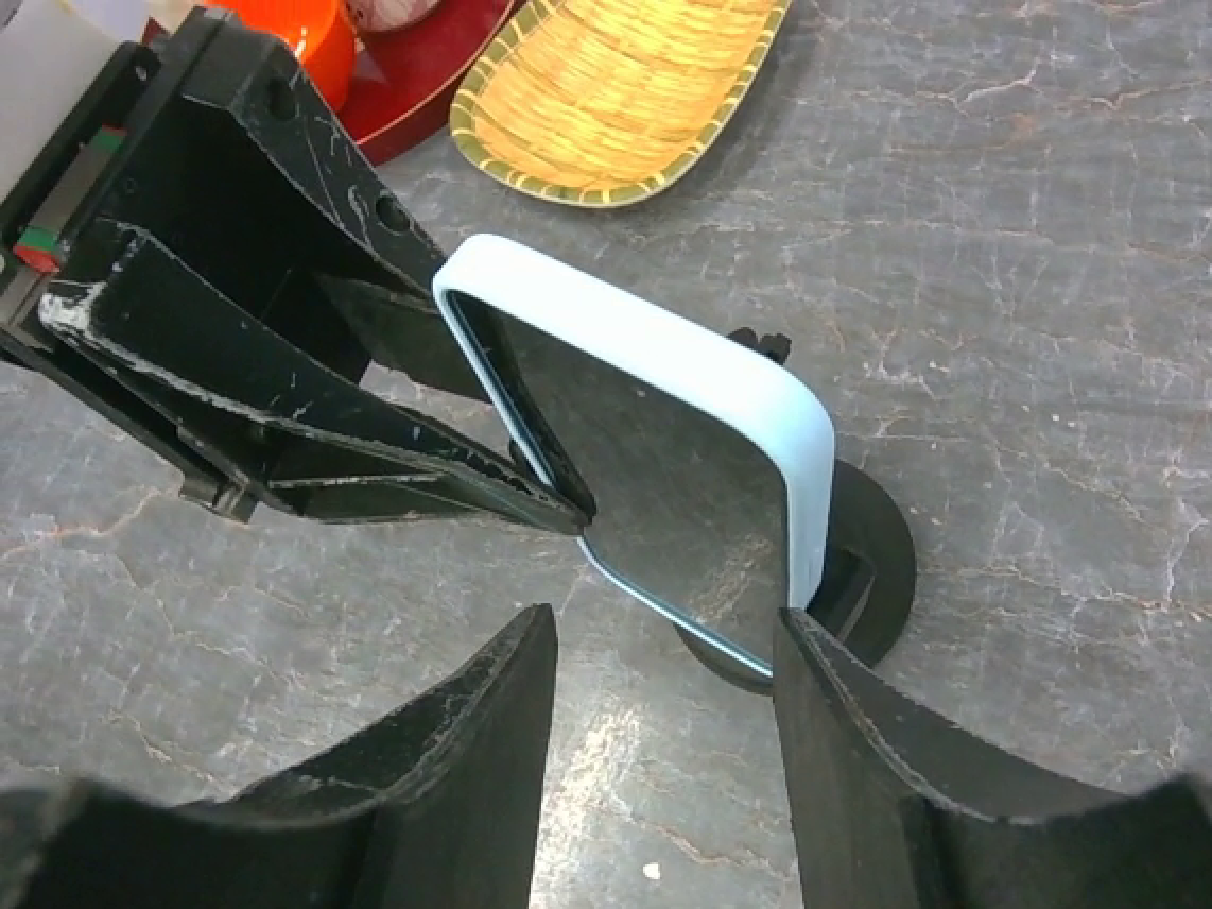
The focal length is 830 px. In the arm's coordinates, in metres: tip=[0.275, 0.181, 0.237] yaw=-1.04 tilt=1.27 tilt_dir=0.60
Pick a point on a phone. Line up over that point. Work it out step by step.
Phone: pixel (690, 447)
Where the gripper would land: (790, 761)
Offset right in the picture ≈ 0.009 m, ignoring height (the point only appears left of the landing spot because of the viewpoint)
Offset up in the picture ≈ 0.025 m
Picture right, in the arm's axes = (cos(yaw), sin(yaw)) = (cos(-1.04), sin(-1.04)) = (0.506, -0.862)
Picture up, in the arm's axes = (-sin(yaw), cos(yaw)) = (0.862, 0.506)
Move = offset right × picture right + offset up × picture up = 0.009 × (0.506, -0.862) + 0.025 × (0.862, 0.506) = (0.026, 0.005) m
Goal = tip + move = (0.275, 0.181) + (0.026, 0.005) = (0.301, 0.186) m
Distance to move = √(0.026² + 0.005²) = 0.026 m
Already lined up (within 0.02 m)? 0.026 ≥ 0.02, so no
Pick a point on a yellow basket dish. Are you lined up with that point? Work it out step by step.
Yellow basket dish: pixel (591, 105)
Where the gripper would land: (790, 761)
Offset right in the picture ≈ -0.094 m
Offset up in the picture ≈ 0.381 m
Picture right, in the arm's axes = (cos(yaw), sin(yaw)) = (cos(-1.04), sin(-1.04)) = (0.506, -0.862)
Picture up, in the arm's axes = (-sin(yaw), cos(yaw)) = (0.862, 0.506)
Move = offset right × picture right + offset up × picture up = -0.094 × (0.506, -0.862) + 0.381 × (0.862, 0.506) = (0.281, 0.274) m
Goal = tip + move = (0.275, 0.181) + (0.281, 0.274) = (0.556, 0.455) m
Distance to move = √(0.281² + 0.274²) = 0.392 m
Lined up (within 0.02 m)? 0.392 ≥ 0.02, so no
